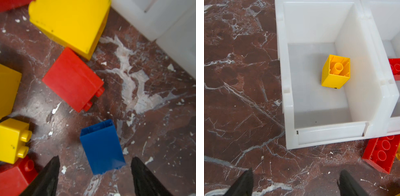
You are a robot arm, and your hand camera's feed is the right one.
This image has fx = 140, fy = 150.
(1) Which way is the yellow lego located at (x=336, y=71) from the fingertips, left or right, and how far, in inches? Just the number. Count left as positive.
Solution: -2.3
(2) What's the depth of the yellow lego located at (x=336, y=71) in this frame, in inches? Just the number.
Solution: 7.9
